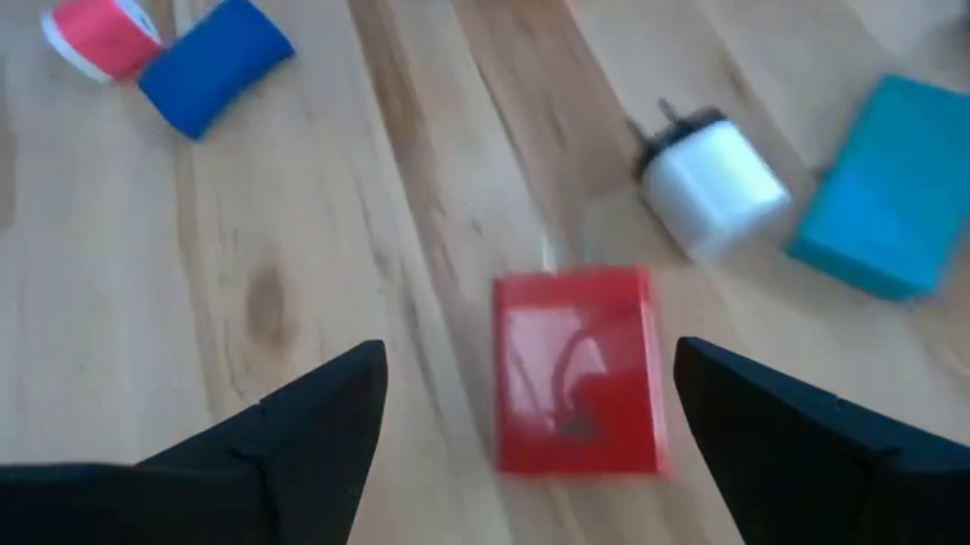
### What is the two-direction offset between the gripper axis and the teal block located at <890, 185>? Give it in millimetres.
Right: 104 mm and up: 30 mm

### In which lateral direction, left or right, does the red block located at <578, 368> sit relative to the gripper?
Right

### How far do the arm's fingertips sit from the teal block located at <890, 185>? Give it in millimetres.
Approx. 117 mm

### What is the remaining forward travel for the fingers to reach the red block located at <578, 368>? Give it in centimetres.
Approx. 2.0 cm

